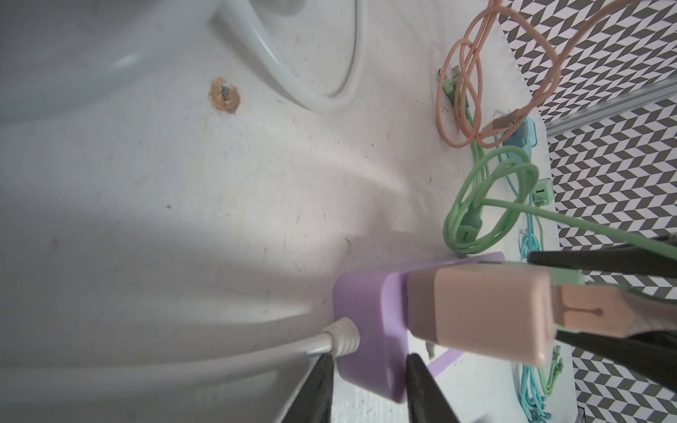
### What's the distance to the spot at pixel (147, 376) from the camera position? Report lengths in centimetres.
6.6 cm

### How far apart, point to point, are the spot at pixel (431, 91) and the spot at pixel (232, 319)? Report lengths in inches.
8.8 in

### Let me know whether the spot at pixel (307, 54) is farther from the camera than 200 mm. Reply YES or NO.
NO

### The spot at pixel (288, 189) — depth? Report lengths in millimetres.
100 mm

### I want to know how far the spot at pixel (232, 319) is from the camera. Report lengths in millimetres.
82 mm

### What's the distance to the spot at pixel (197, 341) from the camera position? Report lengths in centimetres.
7.5 cm

